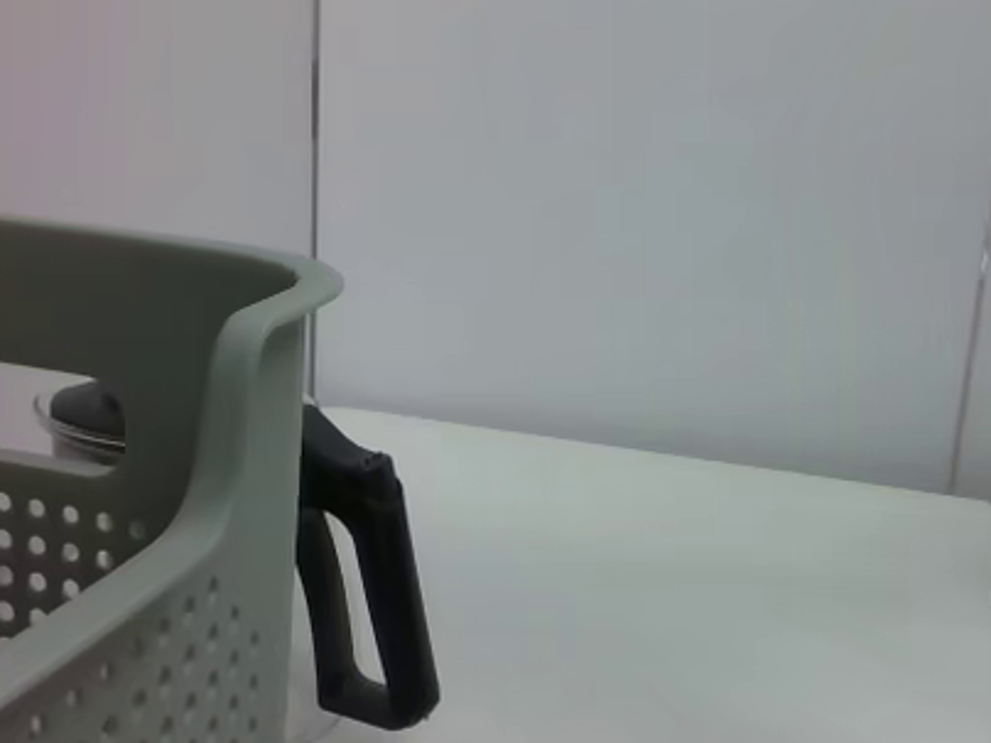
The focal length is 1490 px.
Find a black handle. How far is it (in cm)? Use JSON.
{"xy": [347, 479], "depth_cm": 46.7}
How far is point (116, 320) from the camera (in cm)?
36.7
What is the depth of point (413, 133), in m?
0.86
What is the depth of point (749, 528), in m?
0.76
